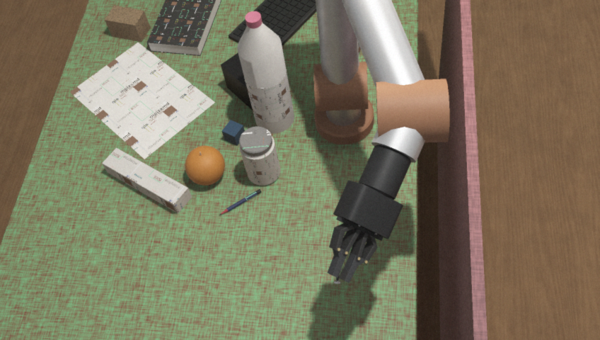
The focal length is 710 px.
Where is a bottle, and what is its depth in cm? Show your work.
Position in the image: (265, 75)
Edge pixels: (244, 76), (285, 68)
Size in pixels = √((285 − 244)² + (76 − 68)²) = 42 px
Real size ≈ 8.4 cm
Depth = focal length × real size / size in pixels = 710 × 8.4 / 42 = 142.0 cm
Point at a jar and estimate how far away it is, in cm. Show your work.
Position in the image: (260, 156)
Edge pixels: (243, 160), (276, 151)
Size in pixels = √((276 − 243)² + (160 − 151)²) = 34 px
Real size ≈ 6.8 cm
Depth = focal length × real size / size in pixels = 710 × 6.8 / 34 = 142.0 cm
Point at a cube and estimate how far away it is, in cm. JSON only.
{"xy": [233, 132], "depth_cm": 154.5}
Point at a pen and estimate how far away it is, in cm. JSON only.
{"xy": [241, 201], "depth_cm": 147.6}
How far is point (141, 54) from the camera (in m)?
1.75
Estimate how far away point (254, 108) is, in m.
1.52
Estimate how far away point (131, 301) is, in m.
1.39
